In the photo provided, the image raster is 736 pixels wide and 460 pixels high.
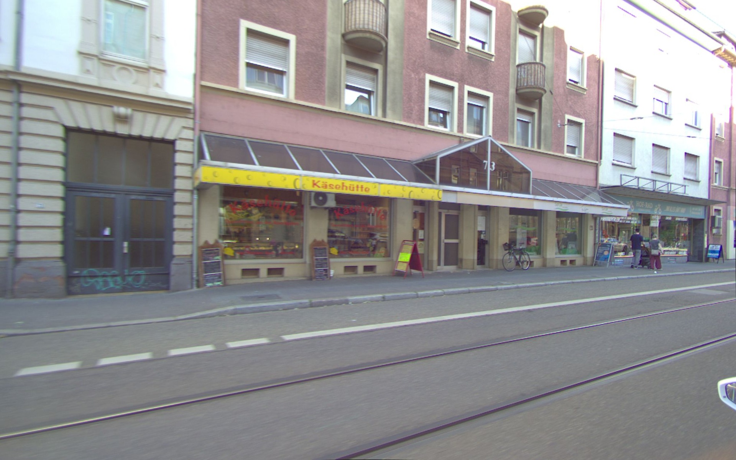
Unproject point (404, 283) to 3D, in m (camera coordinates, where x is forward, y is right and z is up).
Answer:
(10.23, 0.92, -1.33)

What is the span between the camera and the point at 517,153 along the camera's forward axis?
15663mm

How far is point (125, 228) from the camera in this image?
8919 millimetres

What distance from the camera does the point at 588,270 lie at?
14.7 meters

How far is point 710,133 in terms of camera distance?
84.5 feet

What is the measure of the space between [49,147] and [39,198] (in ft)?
3.43

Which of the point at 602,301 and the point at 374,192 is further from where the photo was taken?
the point at 374,192

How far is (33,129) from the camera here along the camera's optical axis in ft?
25.6

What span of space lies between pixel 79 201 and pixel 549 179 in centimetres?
1675

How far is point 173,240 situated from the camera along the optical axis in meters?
9.37

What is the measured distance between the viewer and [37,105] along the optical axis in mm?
7874

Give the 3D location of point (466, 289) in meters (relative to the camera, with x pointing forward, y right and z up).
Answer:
(10.12, 2.56, -1.48)

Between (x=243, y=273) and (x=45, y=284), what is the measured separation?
415 cm

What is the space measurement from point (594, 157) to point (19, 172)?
69.6ft

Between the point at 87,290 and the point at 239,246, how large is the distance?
14.9 ft

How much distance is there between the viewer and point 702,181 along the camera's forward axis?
2492 cm

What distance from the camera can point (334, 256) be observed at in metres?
11.8

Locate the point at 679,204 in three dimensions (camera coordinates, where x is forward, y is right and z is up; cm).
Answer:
(2336, 1912, 167)

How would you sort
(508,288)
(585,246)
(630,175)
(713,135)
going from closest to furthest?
(508,288) → (585,246) → (630,175) → (713,135)

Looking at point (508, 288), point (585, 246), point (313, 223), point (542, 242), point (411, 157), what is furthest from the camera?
point (585, 246)

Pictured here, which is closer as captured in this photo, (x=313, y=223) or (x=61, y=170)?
(x=61, y=170)

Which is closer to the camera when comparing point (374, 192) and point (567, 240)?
point (374, 192)

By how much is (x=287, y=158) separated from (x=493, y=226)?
913 centimetres
